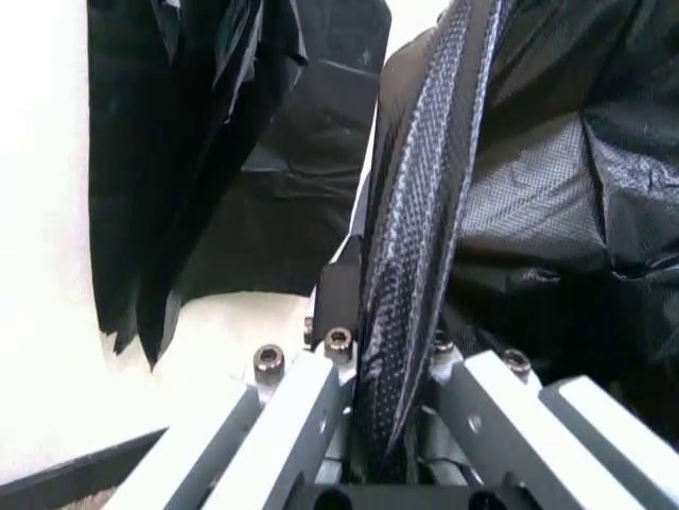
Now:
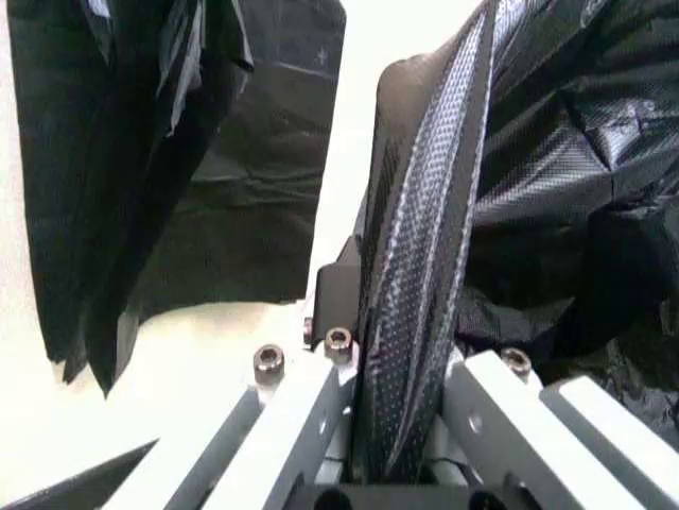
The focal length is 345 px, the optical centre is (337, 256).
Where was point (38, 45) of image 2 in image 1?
[111, 36]
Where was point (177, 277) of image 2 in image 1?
[218, 264]
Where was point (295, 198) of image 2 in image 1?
[333, 194]
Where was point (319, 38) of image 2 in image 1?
[365, 38]
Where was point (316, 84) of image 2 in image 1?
[359, 83]
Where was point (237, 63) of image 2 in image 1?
[291, 57]
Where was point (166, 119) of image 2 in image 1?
[223, 107]
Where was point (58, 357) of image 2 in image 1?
[110, 329]
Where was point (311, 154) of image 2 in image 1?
[350, 152]
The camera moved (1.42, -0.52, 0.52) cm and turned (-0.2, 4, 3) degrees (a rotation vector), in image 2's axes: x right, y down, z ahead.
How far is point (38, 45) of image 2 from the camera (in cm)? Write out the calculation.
Same point in image 1: (111, 36)
Lens distortion: small, but non-square pixels can throw off triangulation
Depth ≈ 23.3 cm
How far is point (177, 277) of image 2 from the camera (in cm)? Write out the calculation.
Same point in image 1: (218, 264)
Lens distortion: small
Corrected for the turn = (218, 264) rotated by (0.2, -4, -3) degrees = (191, 270)
Shift in x = 191 − 177 = 14 px
Pixels from centre = 191 − 337 = -146 px
Depth = (focal length × move right − pixels from centre × move ahead) ÷ shift = (345 × 1.42 − (-146) × 0.52) ÷ 14 = (489.9 − (-75.92)) ÷ 14 = 565.82 ÷ 14 = 40.4 cm
